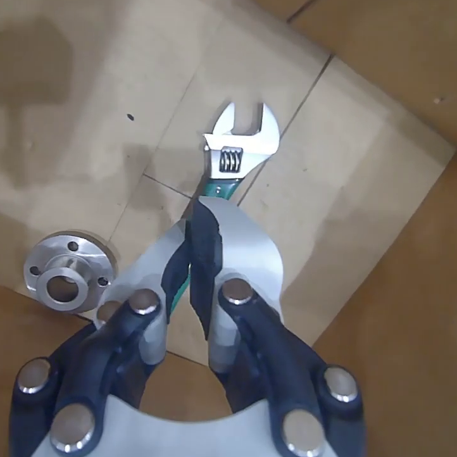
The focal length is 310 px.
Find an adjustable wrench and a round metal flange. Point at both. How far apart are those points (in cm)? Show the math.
Adjustable wrench: pixel (237, 144), depth ≈ 18.0 cm
Round metal flange: pixel (67, 271), depth ≈ 18.8 cm
Difference across the image ≈ 12.9 cm
Depth difference = 18.8 - 18.0 = 0.8 cm
Total distance = √(difference across the image² + depth difference²) = √(12.9² + 0.8²) = 12.9 cm
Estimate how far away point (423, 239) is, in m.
0.200
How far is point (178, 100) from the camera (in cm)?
17.6
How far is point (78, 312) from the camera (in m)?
0.209
